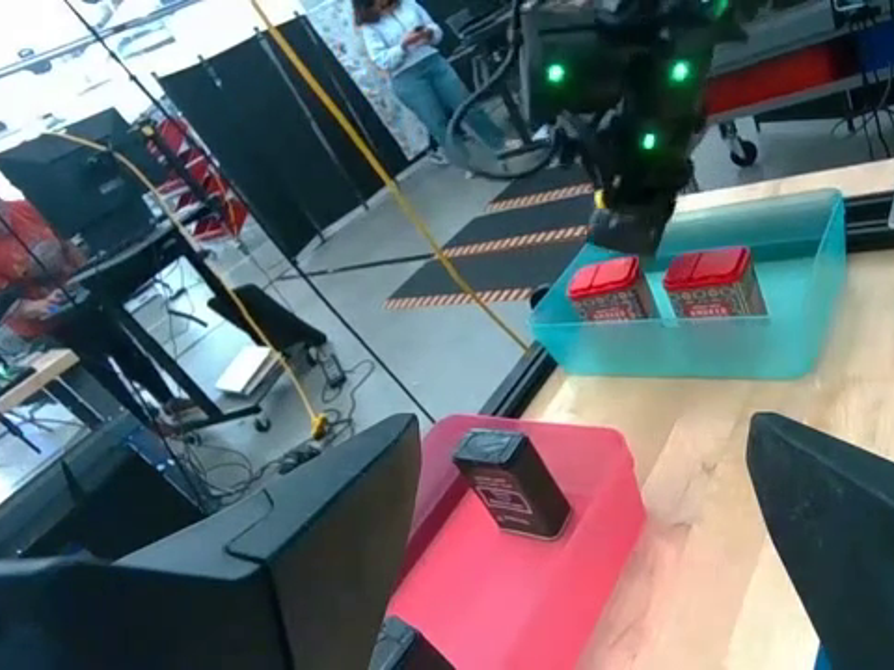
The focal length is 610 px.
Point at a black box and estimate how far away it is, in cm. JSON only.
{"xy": [496, 458], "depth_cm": 40.7}
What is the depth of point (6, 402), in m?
2.044
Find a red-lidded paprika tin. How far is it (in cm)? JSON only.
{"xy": [712, 285], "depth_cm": 48.0}
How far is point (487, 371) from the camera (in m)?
2.460
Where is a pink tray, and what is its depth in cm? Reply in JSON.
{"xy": [501, 594], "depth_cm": 41.8}
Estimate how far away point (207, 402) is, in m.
2.993
